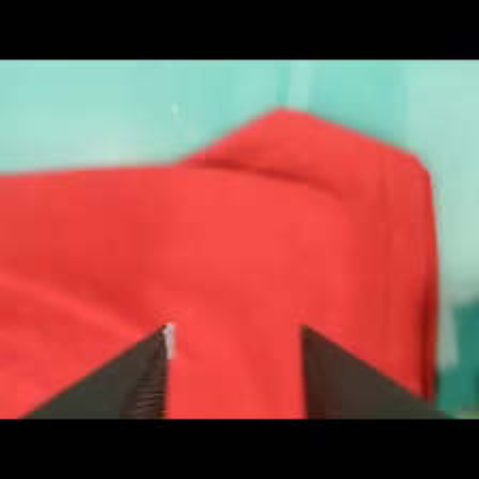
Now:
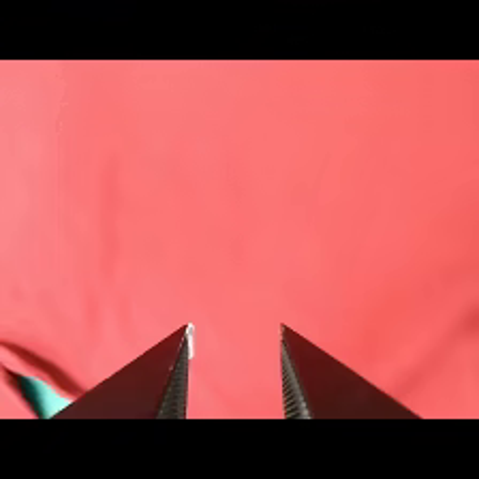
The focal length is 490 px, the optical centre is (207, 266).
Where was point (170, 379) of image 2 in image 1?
on the gripper
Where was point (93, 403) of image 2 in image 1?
on the gripper
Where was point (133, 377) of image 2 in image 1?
on the gripper
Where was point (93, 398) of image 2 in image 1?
on the gripper
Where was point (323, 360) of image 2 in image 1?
on the gripper
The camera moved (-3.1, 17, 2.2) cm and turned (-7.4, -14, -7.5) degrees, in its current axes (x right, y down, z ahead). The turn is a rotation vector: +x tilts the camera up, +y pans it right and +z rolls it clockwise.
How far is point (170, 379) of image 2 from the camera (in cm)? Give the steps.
In image 1: it moves with the camera, so can't triangulate
Depth by eye ≈ 12.8 cm
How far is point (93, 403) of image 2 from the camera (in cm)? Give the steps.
In image 1: it moves with the camera, so can't triangulate
Depth by eye ≈ 10.8 cm
